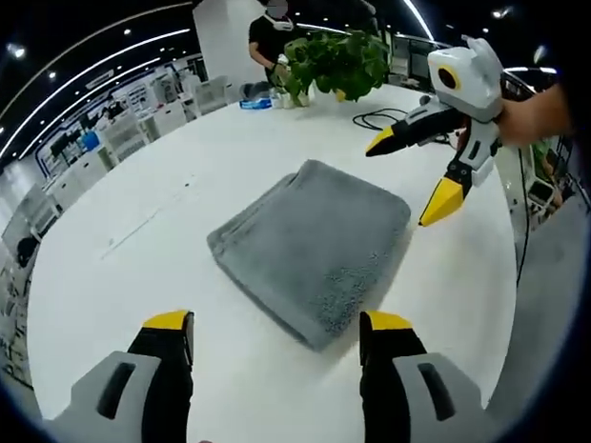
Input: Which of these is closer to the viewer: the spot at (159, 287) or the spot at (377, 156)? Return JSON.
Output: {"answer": "spot at (159, 287)"}
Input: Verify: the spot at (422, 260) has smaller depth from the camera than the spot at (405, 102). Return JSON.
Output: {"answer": true}
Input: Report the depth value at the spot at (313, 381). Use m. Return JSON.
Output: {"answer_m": 0.134}
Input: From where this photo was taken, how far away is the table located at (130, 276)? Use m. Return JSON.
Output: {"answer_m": 0.220}
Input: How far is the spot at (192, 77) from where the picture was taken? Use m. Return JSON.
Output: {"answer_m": 2.250}
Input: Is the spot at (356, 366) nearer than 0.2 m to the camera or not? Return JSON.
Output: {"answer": true}
